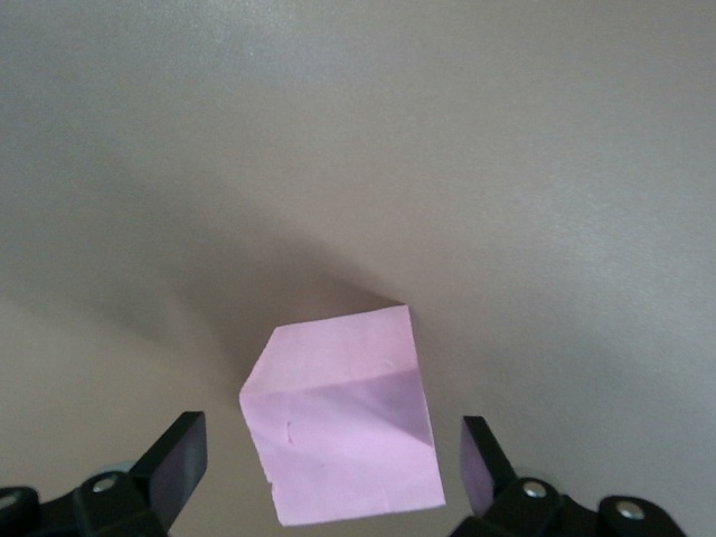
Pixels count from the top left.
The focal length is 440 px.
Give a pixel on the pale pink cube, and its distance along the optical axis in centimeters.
column 341, row 425, 14.4 cm
